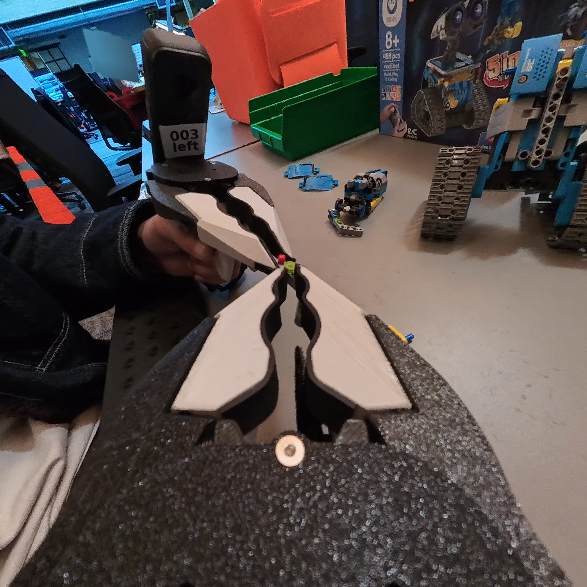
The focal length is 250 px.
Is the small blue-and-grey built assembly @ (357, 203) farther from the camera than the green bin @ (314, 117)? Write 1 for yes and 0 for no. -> 0
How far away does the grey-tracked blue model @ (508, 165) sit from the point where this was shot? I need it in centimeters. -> 24.0 cm.
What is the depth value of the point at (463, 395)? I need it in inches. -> 7.0 in.
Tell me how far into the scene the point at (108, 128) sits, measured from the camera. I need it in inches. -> 98.8 in.
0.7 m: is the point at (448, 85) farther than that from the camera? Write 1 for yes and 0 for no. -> 0
